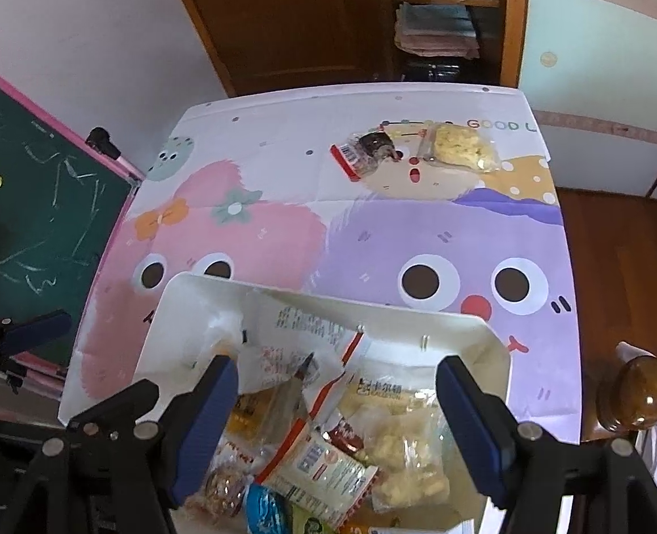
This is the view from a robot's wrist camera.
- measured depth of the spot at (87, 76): 0.81 m
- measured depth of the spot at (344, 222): 0.41 m
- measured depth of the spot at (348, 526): 0.22 m
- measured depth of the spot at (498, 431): 0.08 m
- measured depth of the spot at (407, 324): 0.28 m
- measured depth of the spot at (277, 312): 0.27 m
